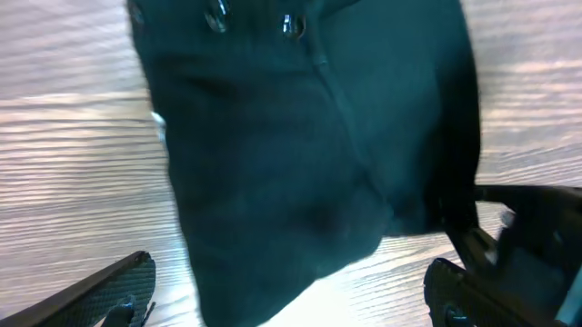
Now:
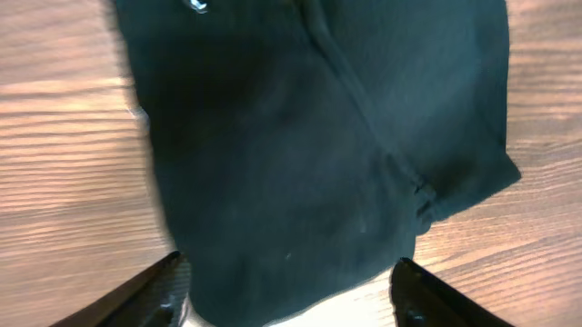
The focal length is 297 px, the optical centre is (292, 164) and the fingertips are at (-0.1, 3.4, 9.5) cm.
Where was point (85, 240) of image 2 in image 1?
[95, 230]
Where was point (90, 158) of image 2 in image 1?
[100, 160]
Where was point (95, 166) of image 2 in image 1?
[104, 167]
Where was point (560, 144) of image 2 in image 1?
[516, 154]
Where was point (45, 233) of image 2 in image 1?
[60, 224]
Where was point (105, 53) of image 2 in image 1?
[114, 70]
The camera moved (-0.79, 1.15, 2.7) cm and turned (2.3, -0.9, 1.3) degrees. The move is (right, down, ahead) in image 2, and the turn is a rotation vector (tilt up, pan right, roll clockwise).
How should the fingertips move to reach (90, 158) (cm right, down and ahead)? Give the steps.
Match in image 1: (100, 160)
Lens distortion: small
Without the rotation = (100, 160) rotated by (-2.3, 0.9, -1.3) degrees = (107, 176)
Parallax in y = 176 - 158 = 18 px
Pixels from centre = 176 - 164 = 12 px
Depth = (focal length * move down - pixels from centre * move ahead) / parallax = (297 * 1.15 - 12 * 2.7) / 18 = (341.55 - 32.4) / 18 = 309.15 / 18 = 17.2 cm
Right of the camera = (x - centre x) * depth / focal length = (90 - 292) * 17.2 / 297 = -11.7 cm
Down from the camera = (y - centre y) * depth / focal length = (158 - 164) * 17.2 / 297 = -0.3 cm
Offset = (right, down, depth) - fingertips = (-11.7, -0.3, 17.2) - (-0.1, 3.4, 9.5) = (-11.6, -3.7, 7.7) cm
Between the fingers? no
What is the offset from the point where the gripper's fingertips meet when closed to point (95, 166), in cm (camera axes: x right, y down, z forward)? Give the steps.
Match in image 1: (104, 167)
Lens distortion: small
Without the rotation = (104, 167) rotated by (-2.3, 0.9, -1.3) degrees = (110, 183)
Parallax in y = 183 - 166 = 17 px
Pixels from centre = 183 - 164 = 19 px
Depth = (focal length * move down - pixels from centre * move ahead) / parallax = (297 * 1.15 - 19 * 2.7) / 17 = (341.55 - 51.3) / 17 = 290.25 / 17 = 17.1 cm
Right of the camera = (x - centre x) * depth / focal length = (95 - 292) * 17.1 / 297 = -11.3 cm
Down from the camera = (y - centre y) * depth / focal length = (166 - 164) * 17.1 / 297 = 0.1 cm
Offset = (right, down, depth) - fingertips = (-11.3, 0.1, 17.1) - (-0.1, 3.4, 9.5) = (-11.2, -3.3, 7.6) cm
Between the fingers? no
